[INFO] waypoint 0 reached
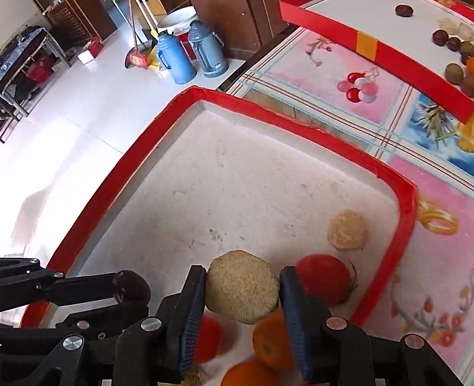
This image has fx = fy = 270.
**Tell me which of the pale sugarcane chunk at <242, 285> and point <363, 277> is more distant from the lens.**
Point <363, 277>.

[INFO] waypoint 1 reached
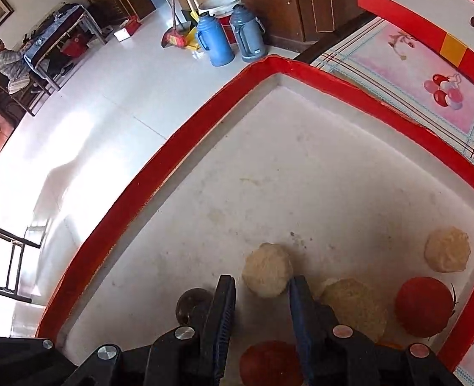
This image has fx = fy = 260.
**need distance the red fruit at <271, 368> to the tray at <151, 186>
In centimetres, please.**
12.7 centimetres.

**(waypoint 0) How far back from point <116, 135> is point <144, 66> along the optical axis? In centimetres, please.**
28.0 centimetres.

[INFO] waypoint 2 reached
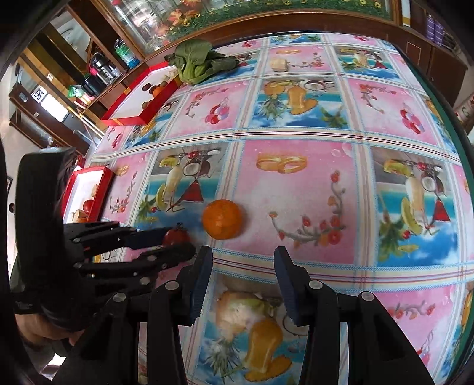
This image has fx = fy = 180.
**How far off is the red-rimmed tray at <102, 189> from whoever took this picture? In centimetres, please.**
26.2 centimetres.

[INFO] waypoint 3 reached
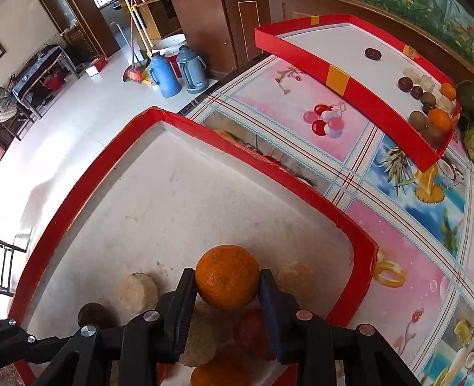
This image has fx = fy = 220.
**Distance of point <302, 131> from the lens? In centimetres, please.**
18.4 centimetres.

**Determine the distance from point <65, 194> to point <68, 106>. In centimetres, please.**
147.3 centimetres.

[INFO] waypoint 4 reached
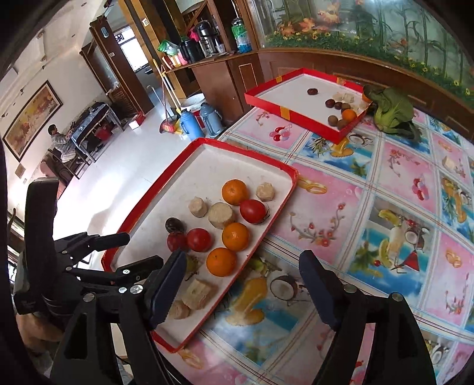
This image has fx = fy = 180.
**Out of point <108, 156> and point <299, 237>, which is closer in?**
Point <299, 237>.

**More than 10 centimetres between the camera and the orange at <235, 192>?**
Yep.

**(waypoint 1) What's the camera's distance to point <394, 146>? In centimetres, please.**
14.4 centimetres.

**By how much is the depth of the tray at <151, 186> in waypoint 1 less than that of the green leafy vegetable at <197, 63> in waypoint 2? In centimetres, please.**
11.1 centimetres.

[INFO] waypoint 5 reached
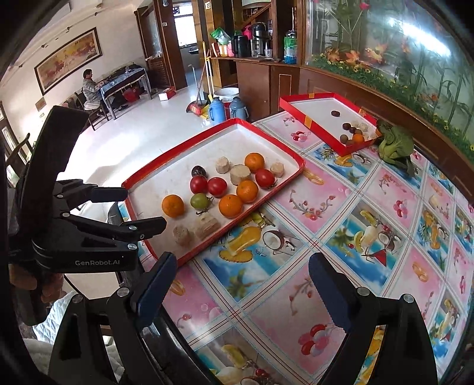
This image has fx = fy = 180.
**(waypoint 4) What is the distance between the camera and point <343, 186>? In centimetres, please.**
24.2 centimetres.

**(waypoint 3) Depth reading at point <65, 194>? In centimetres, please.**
121.8 centimetres.

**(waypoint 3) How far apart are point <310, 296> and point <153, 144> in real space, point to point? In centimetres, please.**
17.1 centimetres.

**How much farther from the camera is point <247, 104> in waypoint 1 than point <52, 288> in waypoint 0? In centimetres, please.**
5.3 centimetres.

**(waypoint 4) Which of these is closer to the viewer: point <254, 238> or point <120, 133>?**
Point <254, 238>.

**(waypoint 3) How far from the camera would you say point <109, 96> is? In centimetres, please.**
170.0 centimetres.

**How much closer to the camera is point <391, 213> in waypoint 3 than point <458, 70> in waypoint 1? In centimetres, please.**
2.6 centimetres.

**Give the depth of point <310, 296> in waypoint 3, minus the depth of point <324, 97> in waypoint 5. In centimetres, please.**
-41.3 centimetres.

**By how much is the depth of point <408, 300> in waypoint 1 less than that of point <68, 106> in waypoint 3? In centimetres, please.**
178.0 centimetres.

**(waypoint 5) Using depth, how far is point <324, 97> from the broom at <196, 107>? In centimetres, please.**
196.4 centimetres.

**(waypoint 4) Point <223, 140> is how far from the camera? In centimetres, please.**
35.1 centimetres.

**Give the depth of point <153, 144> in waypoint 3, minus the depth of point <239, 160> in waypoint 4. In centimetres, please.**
-12.5 centimetres.

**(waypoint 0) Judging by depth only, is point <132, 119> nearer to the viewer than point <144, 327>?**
Nope.

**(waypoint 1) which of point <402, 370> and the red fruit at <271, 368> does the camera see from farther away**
The red fruit at <271, 368>.

